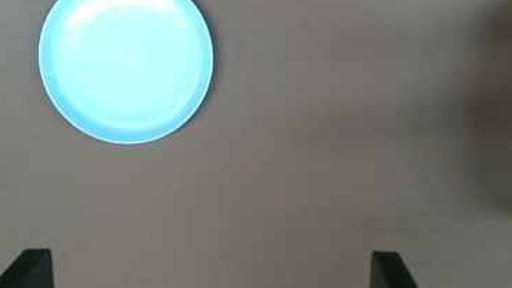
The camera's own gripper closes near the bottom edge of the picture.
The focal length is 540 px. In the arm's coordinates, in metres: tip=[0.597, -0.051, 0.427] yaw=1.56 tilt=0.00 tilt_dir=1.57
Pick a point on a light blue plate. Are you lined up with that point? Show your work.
Light blue plate: at (124, 38)
Where the gripper would land: (236, 100)
Offset right in the image ≈ -0.119 m
Offset up in the image ≈ 0.072 m
Image right, in the arm's axes = (cos(yaw), sin(yaw)) = (cos(1.56), sin(1.56)) = (0.011, 1.000)
Image up, in the arm's axes = (-sin(yaw), cos(yaw)) = (-1.000, 0.011)
Move = offset right × image right + offset up × image up = -0.119 × (0.011, 1.000) + 0.072 × (-1.000, 0.011) = (-0.073, -0.118) m
Target = tip + move = (0.597, -0.051) + (-0.073, -0.118) = (0.524, -0.169) m
Length of the move = √((-0.073)² + (-0.118)²) = 0.139 m
Lined up (within 0.02 m)? 0.139 ≥ 0.02, so no
